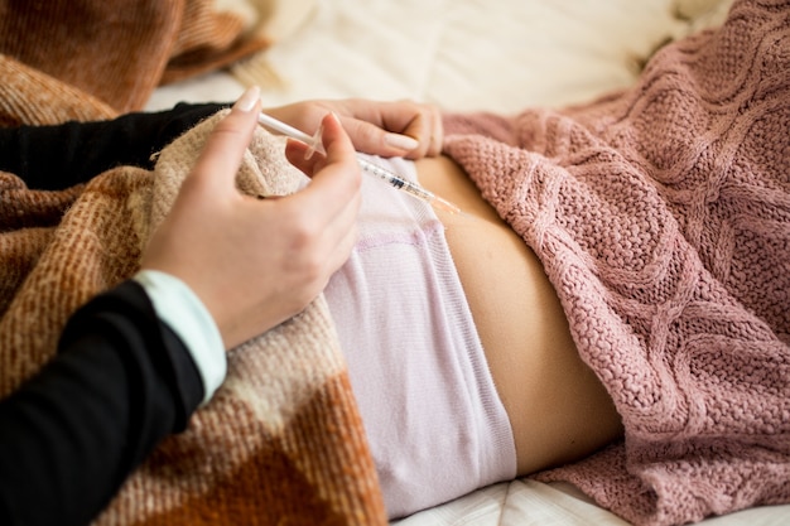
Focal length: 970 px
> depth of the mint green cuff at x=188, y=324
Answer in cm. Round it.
Close to 49 centimeters.
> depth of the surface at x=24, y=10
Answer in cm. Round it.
Close to 82 centimeters.
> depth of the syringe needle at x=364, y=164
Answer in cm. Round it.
Close to 63 centimeters.
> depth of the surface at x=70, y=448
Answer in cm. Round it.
Close to 46 centimeters.
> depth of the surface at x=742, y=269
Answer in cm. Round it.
Close to 62 centimeters.
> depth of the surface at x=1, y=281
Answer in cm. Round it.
Close to 58 centimeters.
